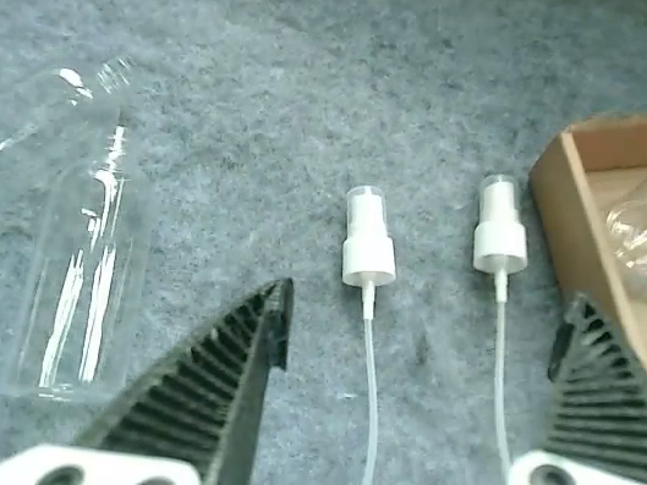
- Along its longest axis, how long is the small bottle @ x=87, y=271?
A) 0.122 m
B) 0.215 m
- A
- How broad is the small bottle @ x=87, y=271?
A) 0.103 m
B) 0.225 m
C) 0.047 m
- C
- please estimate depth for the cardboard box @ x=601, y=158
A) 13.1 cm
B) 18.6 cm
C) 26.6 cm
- C
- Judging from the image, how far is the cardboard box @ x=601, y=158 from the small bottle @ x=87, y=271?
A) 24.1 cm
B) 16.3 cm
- A
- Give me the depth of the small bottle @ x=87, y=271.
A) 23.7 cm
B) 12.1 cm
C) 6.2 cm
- A
